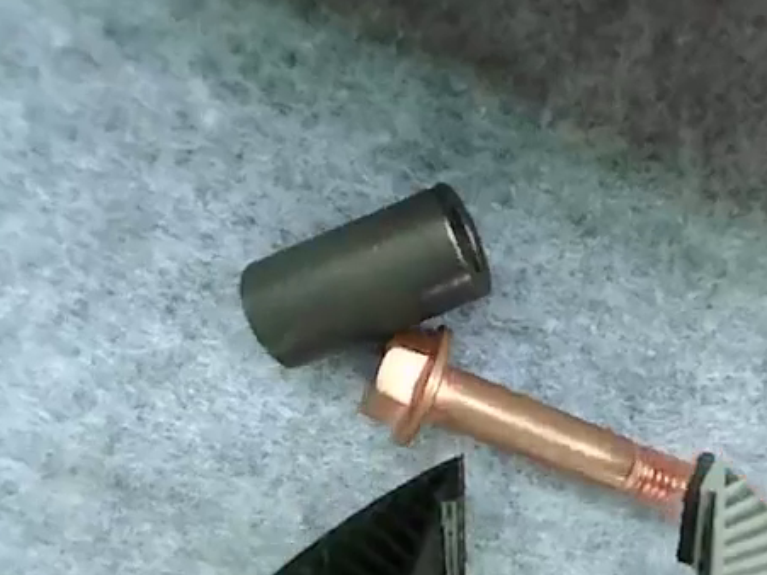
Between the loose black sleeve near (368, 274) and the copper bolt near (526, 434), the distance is 37 mm.
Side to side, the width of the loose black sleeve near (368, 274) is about 19 mm.
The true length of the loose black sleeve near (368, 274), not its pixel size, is 37 mm.
